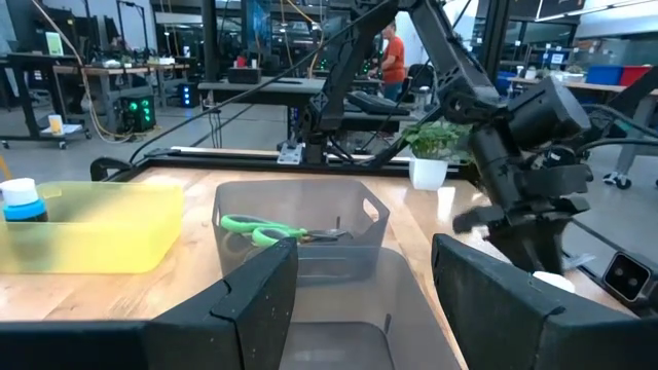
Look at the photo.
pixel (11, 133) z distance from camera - 130.0 inches
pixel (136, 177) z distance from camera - 26.8 inches
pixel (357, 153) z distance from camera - 35.6 inches
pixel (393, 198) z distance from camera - 25.3 inches
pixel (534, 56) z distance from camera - 171.3 inches
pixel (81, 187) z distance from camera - 17.7 inches
